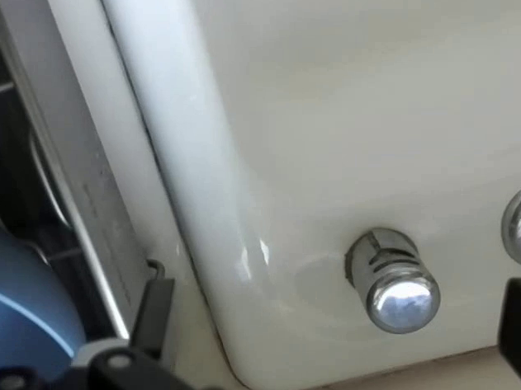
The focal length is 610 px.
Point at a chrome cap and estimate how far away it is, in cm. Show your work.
Position in the image: (392, 280)
Edges: (364, 233), (419, 329)
Size in the image = √((419 - 364)² + (329 - 233)²) = 111 px
Real size ≈ 6.4 cm
Depth = focal length · real size / size in the image = 610 · 6.4 / 111 = 35.2 cm
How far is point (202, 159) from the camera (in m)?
0.346
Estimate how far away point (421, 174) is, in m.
0.352
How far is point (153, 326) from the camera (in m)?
0.130
